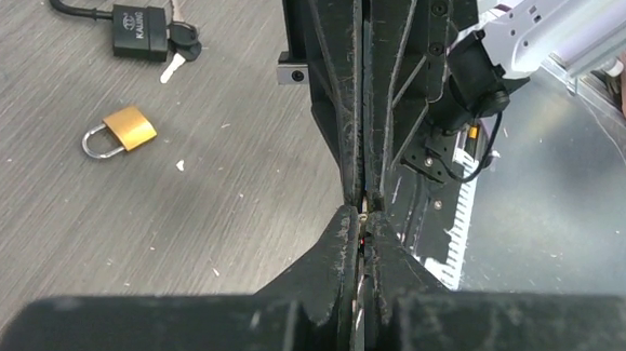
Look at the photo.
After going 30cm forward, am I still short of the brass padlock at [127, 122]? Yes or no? No
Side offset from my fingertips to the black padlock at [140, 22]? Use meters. It's 0.216m to the left.
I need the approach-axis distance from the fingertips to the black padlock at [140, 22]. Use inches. About 12.4in, forward only.
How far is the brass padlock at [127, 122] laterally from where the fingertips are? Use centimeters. Best guess: 21.1cm to the left.
